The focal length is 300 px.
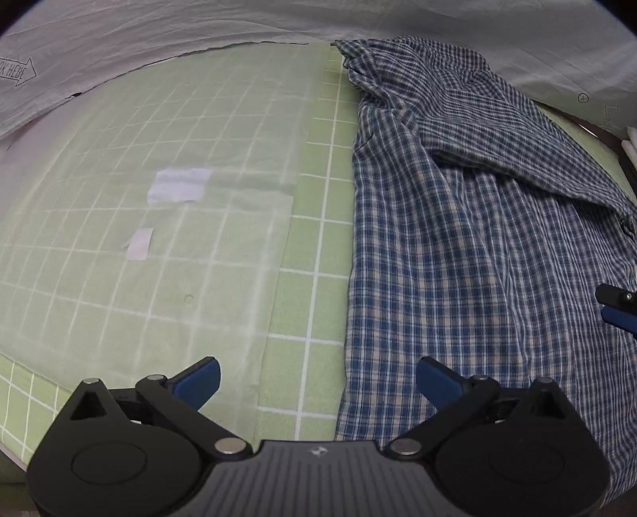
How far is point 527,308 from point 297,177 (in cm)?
22.6

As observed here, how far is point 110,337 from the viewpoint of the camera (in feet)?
0.574

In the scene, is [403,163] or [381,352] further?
[403,163]

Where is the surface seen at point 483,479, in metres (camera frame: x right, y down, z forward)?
(0.033, 0.038, 0.044)

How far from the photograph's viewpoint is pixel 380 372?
0.171 m

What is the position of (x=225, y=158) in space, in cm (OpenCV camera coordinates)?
(-8.7, -12.1, 24.7)

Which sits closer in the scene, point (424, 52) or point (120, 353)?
point (120, 353)

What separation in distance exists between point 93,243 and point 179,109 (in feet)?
0.652

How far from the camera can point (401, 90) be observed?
0.860ft

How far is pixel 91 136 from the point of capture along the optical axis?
269mm

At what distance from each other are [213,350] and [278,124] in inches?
9.06

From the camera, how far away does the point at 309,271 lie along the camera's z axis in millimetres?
205

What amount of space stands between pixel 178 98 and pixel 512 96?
49.6 centimetres

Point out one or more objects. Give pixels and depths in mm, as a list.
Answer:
- green grid mat [314,222]: 221 mm
- thin translucent sheet [159,222]: 215 mm

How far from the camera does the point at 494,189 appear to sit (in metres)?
0.233

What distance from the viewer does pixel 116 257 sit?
20.0 centimetres

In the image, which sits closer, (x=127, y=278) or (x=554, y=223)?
(x=127, y=278)

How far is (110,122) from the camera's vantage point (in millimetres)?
279
